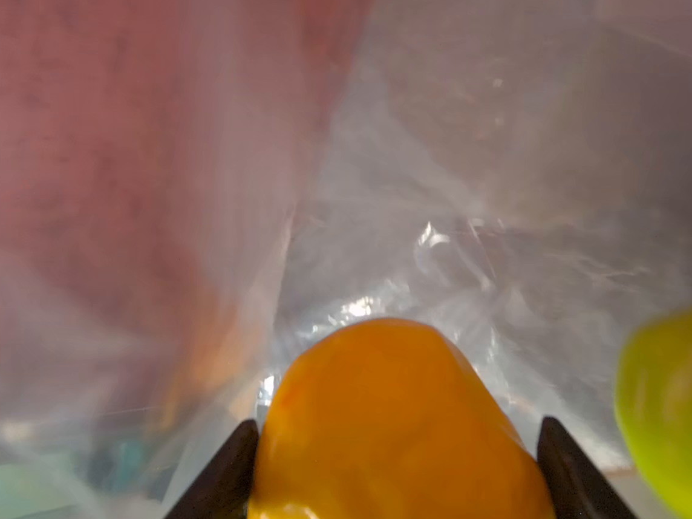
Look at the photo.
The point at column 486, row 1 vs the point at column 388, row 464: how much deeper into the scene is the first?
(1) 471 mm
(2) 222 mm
(2) 222 mm
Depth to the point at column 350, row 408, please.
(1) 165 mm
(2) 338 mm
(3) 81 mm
(3) 81 mm
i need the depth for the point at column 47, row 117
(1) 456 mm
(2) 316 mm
(1) 456 mm
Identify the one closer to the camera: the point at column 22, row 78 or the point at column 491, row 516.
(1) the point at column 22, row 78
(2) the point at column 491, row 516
(2) the point at column 491, row 516
